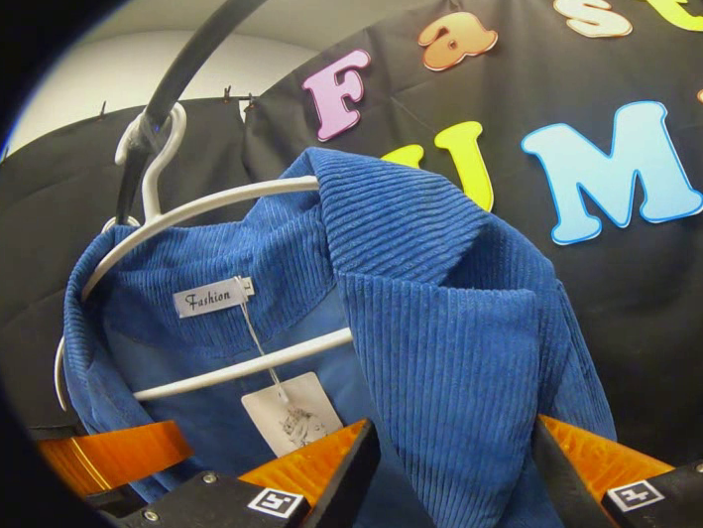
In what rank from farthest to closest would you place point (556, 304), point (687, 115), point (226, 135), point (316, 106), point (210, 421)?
point (226, 135)
point (316, 106)
point (687, 115)
point (210, 421)
point (556, 304)

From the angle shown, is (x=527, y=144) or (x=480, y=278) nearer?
(x=480, y=278)

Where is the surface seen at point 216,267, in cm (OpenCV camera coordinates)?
(-7.9, 0.1, 17.2)

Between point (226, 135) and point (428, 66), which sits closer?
point (428, 66)

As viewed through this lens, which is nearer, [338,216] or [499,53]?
[338,216]

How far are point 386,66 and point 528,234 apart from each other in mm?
752

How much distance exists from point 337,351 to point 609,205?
634 millimetres

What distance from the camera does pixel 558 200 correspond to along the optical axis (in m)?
0.554

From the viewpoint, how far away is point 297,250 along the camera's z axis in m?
0.167

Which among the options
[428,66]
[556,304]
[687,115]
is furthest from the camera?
[428,66]

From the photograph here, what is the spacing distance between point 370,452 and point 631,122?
765mm

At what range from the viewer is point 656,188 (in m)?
0.395

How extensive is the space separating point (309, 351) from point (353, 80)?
104.6 centimetres

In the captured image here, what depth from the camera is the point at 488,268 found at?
12.8 centimetres

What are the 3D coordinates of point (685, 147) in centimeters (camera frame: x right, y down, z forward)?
(64.4, -30.5, 33.0)

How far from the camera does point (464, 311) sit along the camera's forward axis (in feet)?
0.356

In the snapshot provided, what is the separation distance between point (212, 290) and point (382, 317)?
0.106 meters

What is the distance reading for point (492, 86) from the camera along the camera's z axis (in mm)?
630

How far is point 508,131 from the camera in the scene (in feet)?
2.040

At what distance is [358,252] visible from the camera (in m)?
0.119

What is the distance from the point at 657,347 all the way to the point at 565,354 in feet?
1.952

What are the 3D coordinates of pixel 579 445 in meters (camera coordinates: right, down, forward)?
(0.081, 0.080, 0.079)

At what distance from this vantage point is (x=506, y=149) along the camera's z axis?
63.1 centimetres
